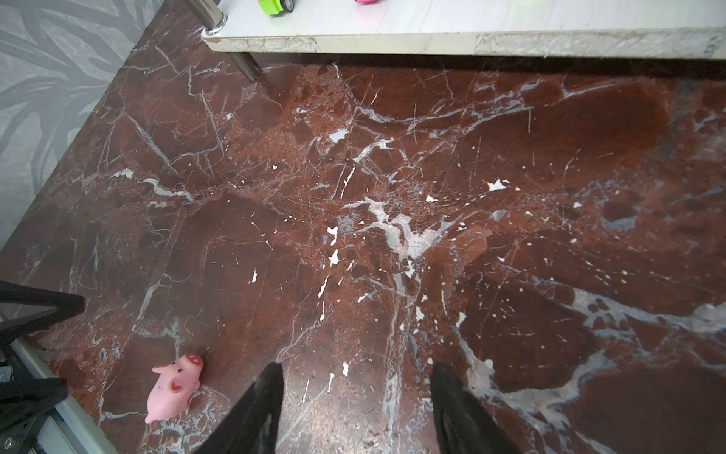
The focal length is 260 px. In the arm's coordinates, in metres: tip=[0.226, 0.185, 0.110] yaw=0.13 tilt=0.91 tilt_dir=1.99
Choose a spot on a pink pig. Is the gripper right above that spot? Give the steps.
Pink pig: at (177, 382)
Where the gripper would land: (399, 358)
Gap right in the picture ≈ -0.179 m
Gap up in the picture ≈ -0.017 m
Picture right, in the arm's axes = (cos(yaw), sin(yaw)) = (cos(0.13), sin(0.13)) = (0.992, 0.130)
Picture up, in the arm's axes = (-sin(yaw), cos(yaw)) = (-0.130, 0.992)
Move = gap right * picture right + gap up * picture up = -0.179 * (0.992, 0.130) + (-0.017) * (-0.130, 0.992) = (-0.175, -0.040) m
Target = tip + move = (0.226, 0.185) + (-0.175, -0.040) = (0.051, 0.145) m
Length of the move = sqrt((-0.175)^2 + (-0.040)^2) = 0.180 m
Lined up (within 0.02 m)? 0.180 >= 0.02, so no
